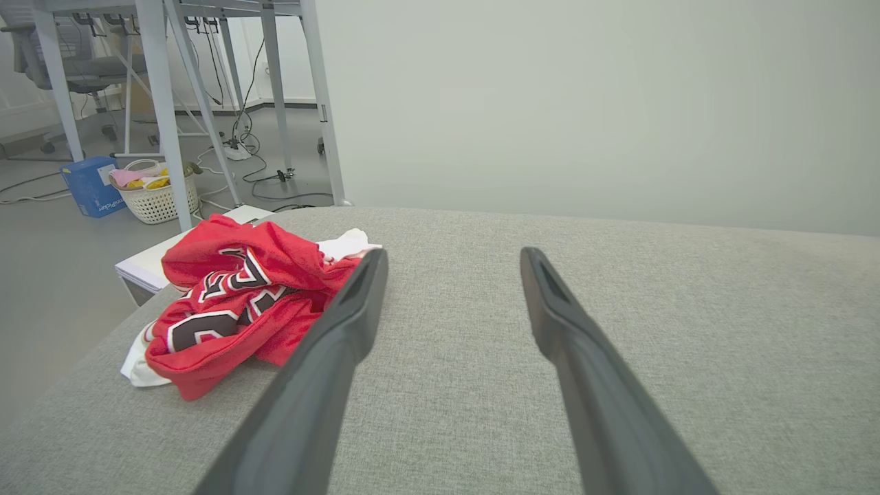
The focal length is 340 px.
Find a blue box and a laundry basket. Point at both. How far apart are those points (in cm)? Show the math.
Blue box: pixel (86, 174), depth ~ 113.9 cm
Laundry basket: pixel (151, 201), depth ~ 112.0 cm
Gap in the image plane ~ 29.2 cm
Depth gap = 113.9 - 112.0 = 1.9 cm
Distance = sqrt(gap in the image plane**2 + depth gap**2) = sqrt(29.2**2 + 1.9**2) = 29.3 cm
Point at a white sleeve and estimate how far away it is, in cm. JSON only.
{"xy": [135, 370], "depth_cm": 23.1}
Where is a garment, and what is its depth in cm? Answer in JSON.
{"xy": [255, 276], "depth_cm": 22.0}
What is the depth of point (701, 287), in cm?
31.6
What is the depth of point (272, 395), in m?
0.062
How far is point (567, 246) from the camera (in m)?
0.381
